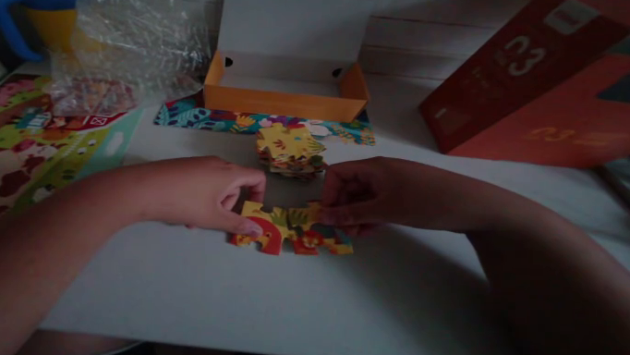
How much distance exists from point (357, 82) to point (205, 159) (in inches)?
13.10

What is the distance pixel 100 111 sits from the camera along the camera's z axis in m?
0.322

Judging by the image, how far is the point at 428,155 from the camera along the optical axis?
1.417 ft

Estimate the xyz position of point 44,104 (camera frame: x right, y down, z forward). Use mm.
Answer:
(-371, -126, 299)

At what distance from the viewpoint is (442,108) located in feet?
1.486

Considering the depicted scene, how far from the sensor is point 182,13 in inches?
12.54

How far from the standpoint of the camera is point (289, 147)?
1.029ft

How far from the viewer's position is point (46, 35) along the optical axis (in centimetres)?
27.2

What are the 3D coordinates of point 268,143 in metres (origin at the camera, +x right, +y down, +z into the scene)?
(-0.050, -0.049, 0.310)

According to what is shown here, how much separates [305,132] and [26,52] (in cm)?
41.7

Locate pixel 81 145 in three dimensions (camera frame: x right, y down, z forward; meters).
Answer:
(-0.287, -0.047, 0.291)

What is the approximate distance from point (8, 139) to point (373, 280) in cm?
46.1

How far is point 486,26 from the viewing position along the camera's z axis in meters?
0.455

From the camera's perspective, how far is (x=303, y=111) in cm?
41.3

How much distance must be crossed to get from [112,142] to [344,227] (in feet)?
0.977

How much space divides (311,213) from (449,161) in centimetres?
22.2

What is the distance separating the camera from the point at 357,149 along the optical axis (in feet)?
1.355
